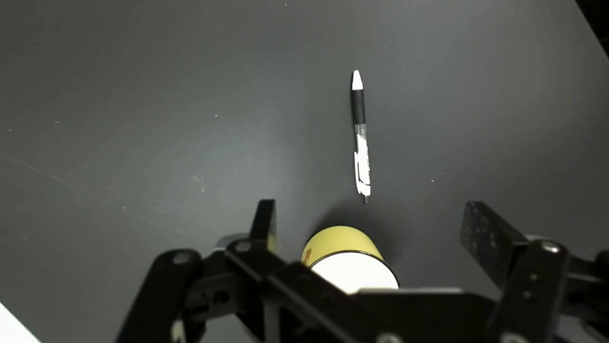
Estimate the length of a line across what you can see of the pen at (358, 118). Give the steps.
True span ~ 13.3 cm
Endpoints: (356, 70), (363, 195)
Span in the image = sqrt((363 - 356)**2 + (195 - 70)**2) = 125 px
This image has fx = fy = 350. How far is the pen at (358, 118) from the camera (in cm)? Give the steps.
Depth = focal length * true span / span in the image = 350 * 13.3 / 125 = 37.2 cm
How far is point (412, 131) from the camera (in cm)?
37.5
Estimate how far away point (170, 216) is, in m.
0.393
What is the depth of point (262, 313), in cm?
10.0
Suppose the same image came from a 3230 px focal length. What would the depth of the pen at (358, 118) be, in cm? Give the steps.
Depth = focal length * true span / span in the image = 3230 * 13.3 / 125 = 343.7 cm
